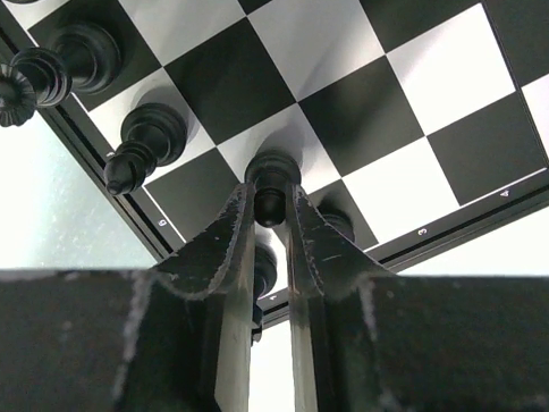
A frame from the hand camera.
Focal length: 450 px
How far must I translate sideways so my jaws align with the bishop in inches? 1.6 to the left
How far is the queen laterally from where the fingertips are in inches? 2.4 to the left
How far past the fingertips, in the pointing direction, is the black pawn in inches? 0.5
